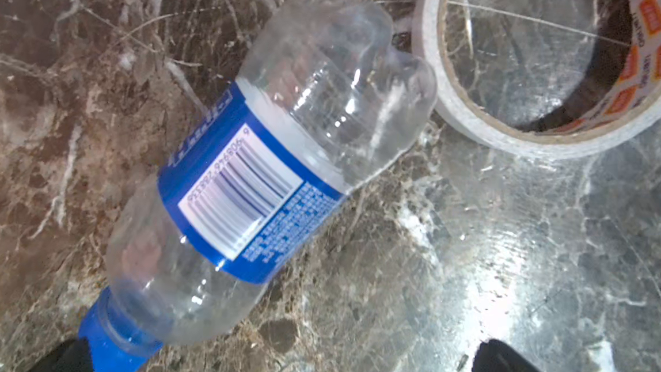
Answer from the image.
For an observer opposite the camera and looking at it, does the bottle at 322,111 appear to the left of the blue cap at 122,346?
Options: no | yes
Answer:
yes
If the bottle at 322,111 and the blue cap at 122,346 swapped places, would the bottle at 322,111 end up farther left in the picture?
Options: yes | no
Answer:
yes
